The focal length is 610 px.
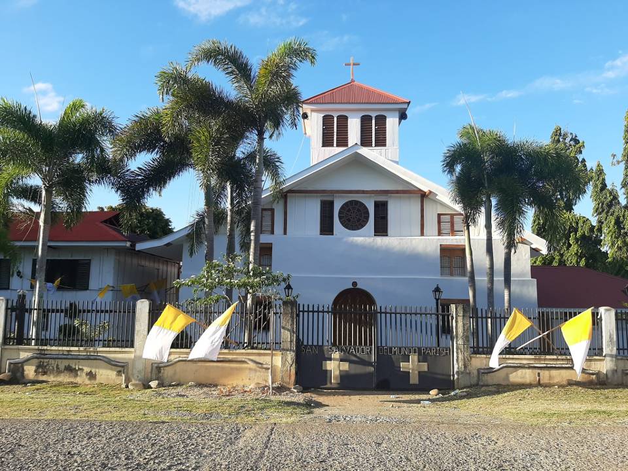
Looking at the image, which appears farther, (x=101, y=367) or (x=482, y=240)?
(x=482, y=240)

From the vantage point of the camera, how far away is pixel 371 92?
87.2ft

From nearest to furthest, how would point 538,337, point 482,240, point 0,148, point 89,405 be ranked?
point 89,405 < point 538,337 < point 0,148 < point 482,240

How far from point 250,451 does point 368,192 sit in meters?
15.3

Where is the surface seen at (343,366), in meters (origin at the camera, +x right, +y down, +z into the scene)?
(0.67, 2.99, 13.86)

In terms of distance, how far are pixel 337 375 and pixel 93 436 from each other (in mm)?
6648

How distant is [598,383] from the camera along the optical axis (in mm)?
13711

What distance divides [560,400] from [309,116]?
1766cm

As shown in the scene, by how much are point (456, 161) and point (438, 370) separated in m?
7.93

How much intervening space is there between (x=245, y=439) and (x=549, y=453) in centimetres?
398

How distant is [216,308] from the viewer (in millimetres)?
14203

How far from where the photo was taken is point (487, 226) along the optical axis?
1959 centimetres

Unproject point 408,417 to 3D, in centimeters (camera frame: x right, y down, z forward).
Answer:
(163, 314, 1045)

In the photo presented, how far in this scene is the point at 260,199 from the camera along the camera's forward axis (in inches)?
699

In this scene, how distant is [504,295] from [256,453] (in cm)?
1486

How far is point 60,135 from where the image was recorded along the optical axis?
1650cm

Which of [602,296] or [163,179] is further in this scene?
[602,296]

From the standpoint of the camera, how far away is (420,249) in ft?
70.2

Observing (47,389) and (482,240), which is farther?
(482,240)

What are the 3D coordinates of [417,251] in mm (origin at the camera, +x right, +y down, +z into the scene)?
(3642, 567, 21391)

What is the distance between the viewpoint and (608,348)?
1384 cm

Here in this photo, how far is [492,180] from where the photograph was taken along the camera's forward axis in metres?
19.0

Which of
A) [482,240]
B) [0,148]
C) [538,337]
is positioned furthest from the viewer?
[482,240]
